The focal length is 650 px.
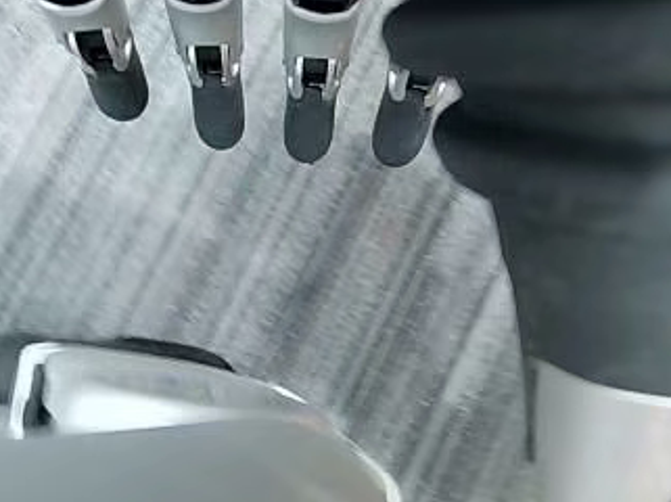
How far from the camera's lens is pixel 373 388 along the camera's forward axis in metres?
0.514

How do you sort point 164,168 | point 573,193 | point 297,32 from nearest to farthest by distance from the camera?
point 573,193 < point 297,32 < point 164,168

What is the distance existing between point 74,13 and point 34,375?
13.9cm

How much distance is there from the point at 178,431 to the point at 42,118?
0.383m

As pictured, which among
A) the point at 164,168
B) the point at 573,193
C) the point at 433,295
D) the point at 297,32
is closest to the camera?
the point at 573,193

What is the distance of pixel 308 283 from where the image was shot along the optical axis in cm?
50.4

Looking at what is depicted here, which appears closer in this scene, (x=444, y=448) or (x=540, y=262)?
(x=540, y=262)

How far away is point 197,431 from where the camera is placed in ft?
0.469

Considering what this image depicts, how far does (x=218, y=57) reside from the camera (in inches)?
6.56

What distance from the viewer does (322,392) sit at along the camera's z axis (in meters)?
0.501

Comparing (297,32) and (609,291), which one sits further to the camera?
(297,32)

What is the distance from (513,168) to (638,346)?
0.021 m

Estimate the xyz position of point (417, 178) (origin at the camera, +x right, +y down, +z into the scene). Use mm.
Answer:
(64, -56, 539)

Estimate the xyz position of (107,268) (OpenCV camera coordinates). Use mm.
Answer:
(-165, 13, 459)

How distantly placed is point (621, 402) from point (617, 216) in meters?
0.021

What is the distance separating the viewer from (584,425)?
73mm

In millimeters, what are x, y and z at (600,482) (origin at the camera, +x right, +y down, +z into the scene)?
(29, 26, 75)

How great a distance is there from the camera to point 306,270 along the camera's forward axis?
0.505 metres

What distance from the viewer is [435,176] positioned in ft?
1.783

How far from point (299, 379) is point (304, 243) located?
0.345 feet

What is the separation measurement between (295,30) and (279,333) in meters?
0.359

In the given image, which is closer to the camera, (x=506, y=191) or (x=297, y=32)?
(x=506, y=191)

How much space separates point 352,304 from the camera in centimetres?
51.4
